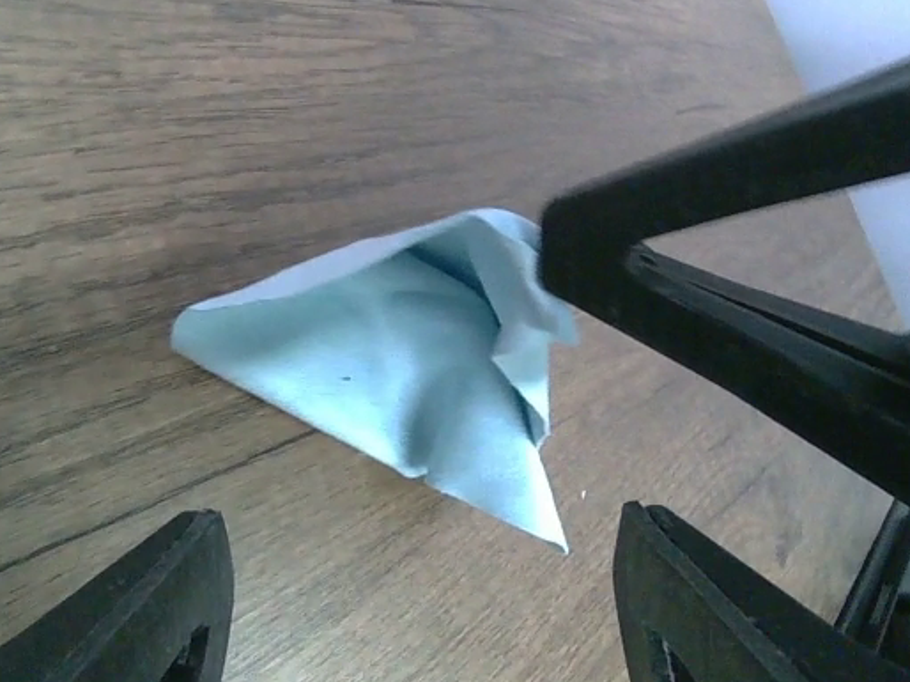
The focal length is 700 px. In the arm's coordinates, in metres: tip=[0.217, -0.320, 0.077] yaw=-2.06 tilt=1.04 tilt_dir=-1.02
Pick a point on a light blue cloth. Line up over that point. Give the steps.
Light blue cloth: pixel (402, 342)
Where the gripper would land: (207, 565)
Offset right in the picture ≈ 0.025 m
Offset up in the picture ≈ 0.045 m
Picture right, in the arm's axes = (cos(yaw), sin(yaw)) = (cos(-2.06), sin(-2.06)) = (-0.470, -0.883)
Picture up, in the arm's axes = (-sin(yaw), cos(yaw)) = (0.883, -0.470)
Move = offset right × picture right + offset up × picture up = 0.025 × (-0.470, -0.883) + 0.045 × (0.883, -0.470) = (0.028, -0.043) m
Goal = tip + move = (0.217, -0.320) + (0.028, -0.043) = (0.245, -0.363) m
Distance to move = √(0.028² + (-0.043)²) = 0.051 m
Lined up already (within 0.02 m)? 0.051 ≥ 0.02, so no
